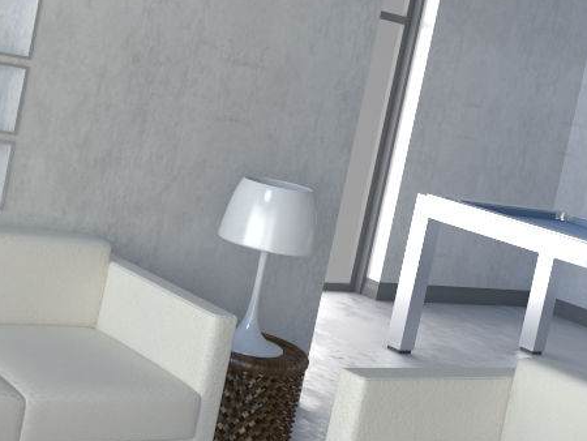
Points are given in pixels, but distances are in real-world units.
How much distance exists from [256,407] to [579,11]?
5.01 metres

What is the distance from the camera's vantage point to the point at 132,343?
366cm

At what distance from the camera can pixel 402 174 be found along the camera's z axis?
7.28 metres

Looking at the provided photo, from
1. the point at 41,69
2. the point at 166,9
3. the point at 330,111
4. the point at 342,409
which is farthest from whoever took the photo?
the point at 330,111

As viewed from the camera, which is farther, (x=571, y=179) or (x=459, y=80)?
(x=571, y=179)

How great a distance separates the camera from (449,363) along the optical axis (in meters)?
6.10

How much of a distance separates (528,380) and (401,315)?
271cm

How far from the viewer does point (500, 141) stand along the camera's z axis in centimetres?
779

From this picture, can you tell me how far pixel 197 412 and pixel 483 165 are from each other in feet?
15.4

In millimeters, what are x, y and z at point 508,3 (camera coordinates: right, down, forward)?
(1378, -1402, 7533)

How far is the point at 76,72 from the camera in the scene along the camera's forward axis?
380 centimetres

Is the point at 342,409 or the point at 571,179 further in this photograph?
the point at 571,179

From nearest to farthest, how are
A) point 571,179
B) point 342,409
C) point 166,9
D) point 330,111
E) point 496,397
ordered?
1. point 342,409
2. point 496,397
3. point 166,9
4. point 330,111
5. point 571,179

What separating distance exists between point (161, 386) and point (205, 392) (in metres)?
0.15

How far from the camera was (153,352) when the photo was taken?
357cm

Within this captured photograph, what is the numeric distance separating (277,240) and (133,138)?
62 centimetres

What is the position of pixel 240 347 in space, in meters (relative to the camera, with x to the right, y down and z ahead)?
(-0.18, 0.43, 4.01)

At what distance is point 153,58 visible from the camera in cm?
398

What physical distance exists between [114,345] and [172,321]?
0.78 ft

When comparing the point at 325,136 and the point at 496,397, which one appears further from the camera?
the point at 325,136

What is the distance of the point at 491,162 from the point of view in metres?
7.78

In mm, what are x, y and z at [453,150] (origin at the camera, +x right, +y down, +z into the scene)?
(1016, -451, 7523)

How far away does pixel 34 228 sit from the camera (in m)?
3.84
